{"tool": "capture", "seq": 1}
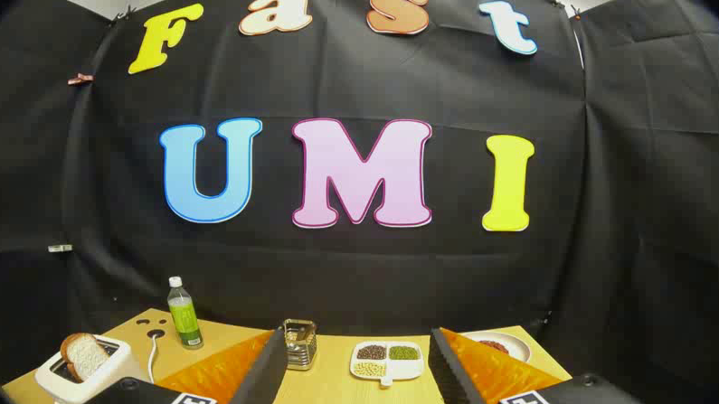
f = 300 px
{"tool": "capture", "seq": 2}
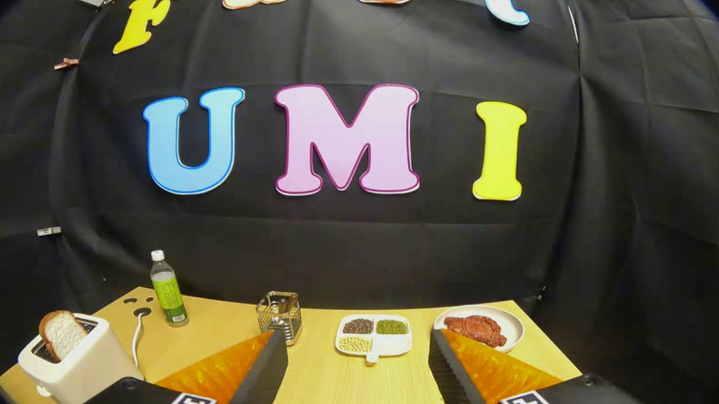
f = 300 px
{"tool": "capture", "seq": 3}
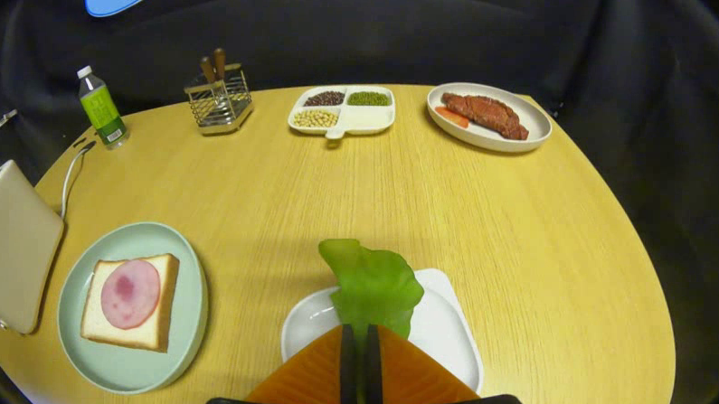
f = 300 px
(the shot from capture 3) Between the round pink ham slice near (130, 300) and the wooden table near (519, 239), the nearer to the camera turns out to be the round pink ham slice.
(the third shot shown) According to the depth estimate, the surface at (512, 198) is 31.0 cm from the camera.
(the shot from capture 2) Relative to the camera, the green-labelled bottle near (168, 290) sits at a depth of 55.7 cm.
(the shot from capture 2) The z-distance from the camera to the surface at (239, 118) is 70.9 cm.
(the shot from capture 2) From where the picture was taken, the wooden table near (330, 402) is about 36.8 cm away.
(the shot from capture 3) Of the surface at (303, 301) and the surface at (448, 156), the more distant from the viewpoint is the surface at (448, 156).
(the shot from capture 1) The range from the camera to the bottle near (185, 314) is 56.7 cm.
